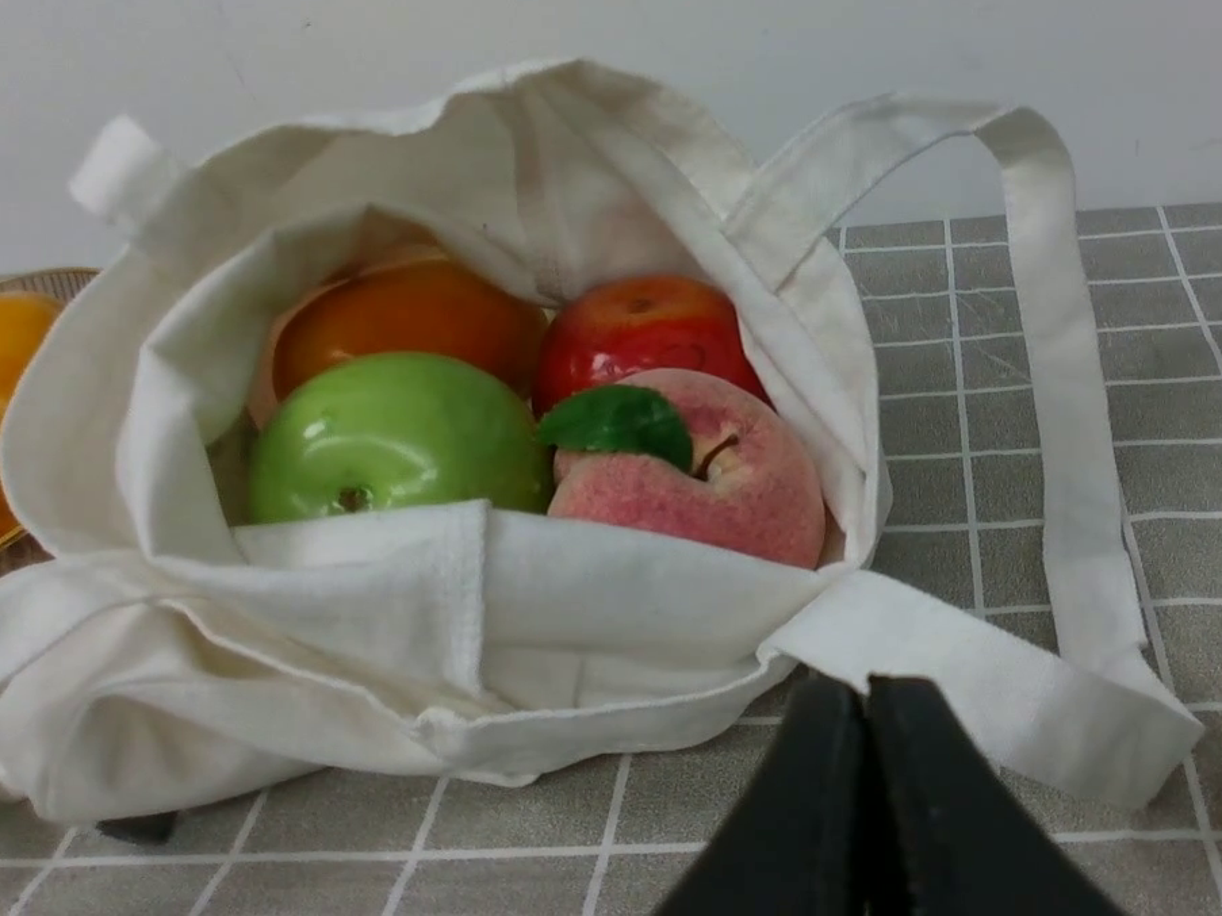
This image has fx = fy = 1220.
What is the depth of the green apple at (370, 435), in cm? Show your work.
Physical size ≈ 6.6 cm
Edges: (257, 440), (533, 429)
Size in the image = √((533 − 257)² + (440 − 429)²) = 276 px
Depth = focal length × physical size ÷ size in the image = 1220 × 6.6 ÷ 276 = 29.2 cm
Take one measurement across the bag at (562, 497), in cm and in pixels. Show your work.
Physical size ≈ 17.6 cm
Edges: (556, 64), (567, 763)
Size in the image = √((567 − 556)² + (763 − 64)²) = 699 px
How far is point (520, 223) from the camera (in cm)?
35.2
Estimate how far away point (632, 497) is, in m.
0.29
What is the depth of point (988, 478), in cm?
37.4
